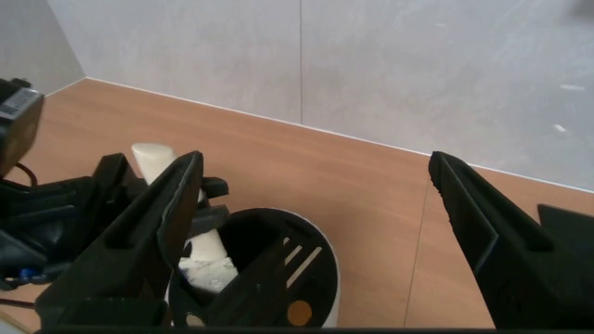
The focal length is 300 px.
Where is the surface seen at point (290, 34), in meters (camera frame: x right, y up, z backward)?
(-0.011, 0.275, -0.626)

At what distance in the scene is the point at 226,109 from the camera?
84.9 cm

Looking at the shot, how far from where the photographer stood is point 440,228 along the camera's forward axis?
0.55m

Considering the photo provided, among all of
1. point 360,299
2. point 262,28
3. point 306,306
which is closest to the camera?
point 306,306

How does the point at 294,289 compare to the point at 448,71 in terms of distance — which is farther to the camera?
the point at 448,71

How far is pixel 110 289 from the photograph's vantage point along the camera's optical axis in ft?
0.21

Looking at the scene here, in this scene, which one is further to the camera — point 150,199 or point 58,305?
point 150,199

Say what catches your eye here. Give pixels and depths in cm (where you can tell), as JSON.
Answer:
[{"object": "holder", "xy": [255, 277], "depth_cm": 27.6}, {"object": "cream handle", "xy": [155, 159]}]

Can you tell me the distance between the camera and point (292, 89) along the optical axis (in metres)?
0.71

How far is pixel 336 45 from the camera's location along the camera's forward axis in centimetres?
60.0

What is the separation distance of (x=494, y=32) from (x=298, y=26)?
1.123ft

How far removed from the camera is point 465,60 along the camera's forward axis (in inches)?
20.53

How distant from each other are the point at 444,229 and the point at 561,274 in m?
0.53

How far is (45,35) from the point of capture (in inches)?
34.16

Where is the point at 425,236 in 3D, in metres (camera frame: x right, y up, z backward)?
(0.229, -0.121, -0.539)

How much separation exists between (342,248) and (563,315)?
18.82 inches

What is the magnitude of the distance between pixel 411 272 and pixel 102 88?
103.8cm

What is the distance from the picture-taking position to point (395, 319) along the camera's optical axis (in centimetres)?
42.5
